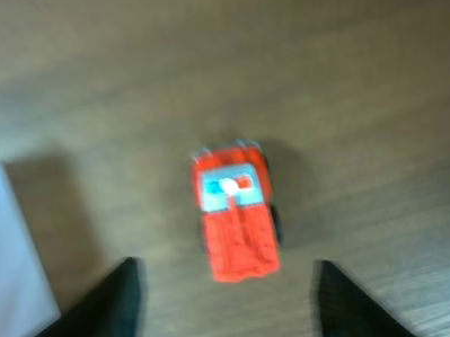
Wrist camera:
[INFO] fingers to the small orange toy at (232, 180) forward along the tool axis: 14 cm
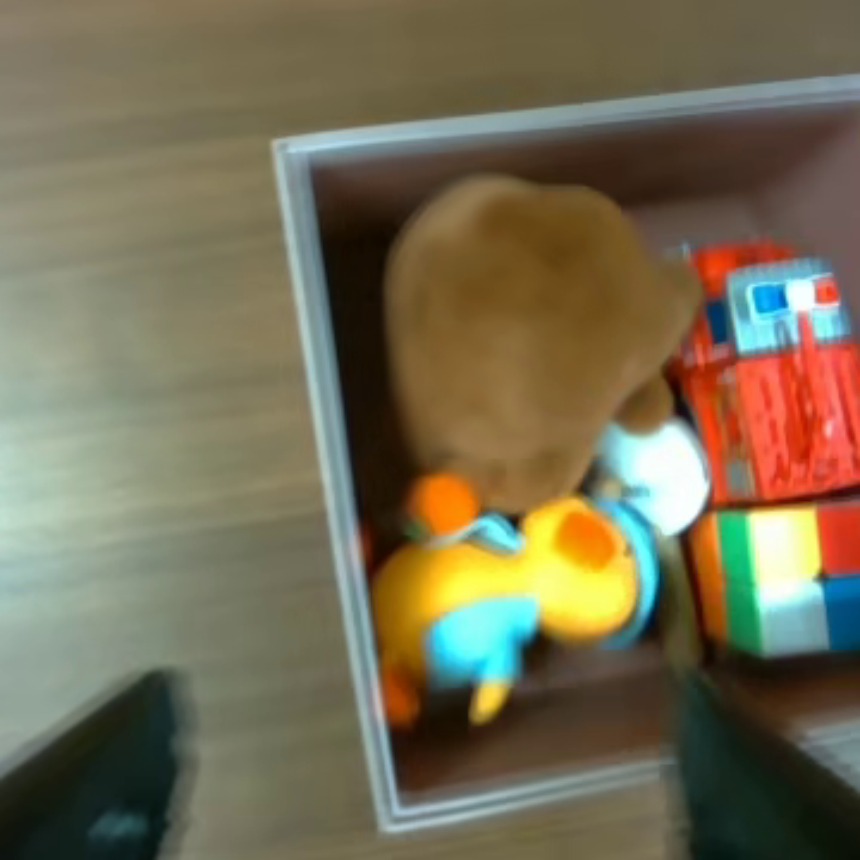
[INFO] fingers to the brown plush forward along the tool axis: 15 cm
